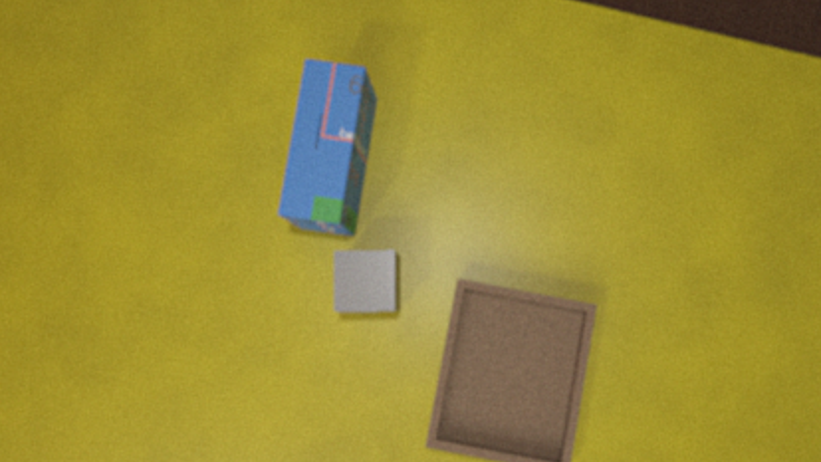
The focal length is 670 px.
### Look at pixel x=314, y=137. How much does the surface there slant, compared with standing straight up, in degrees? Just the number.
90

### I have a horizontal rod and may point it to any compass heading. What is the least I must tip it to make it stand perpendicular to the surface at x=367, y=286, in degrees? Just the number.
90

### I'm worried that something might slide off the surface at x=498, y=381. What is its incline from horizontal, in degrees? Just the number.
0

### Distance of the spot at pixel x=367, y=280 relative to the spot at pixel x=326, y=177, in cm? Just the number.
8

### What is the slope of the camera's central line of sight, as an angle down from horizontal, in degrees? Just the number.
81

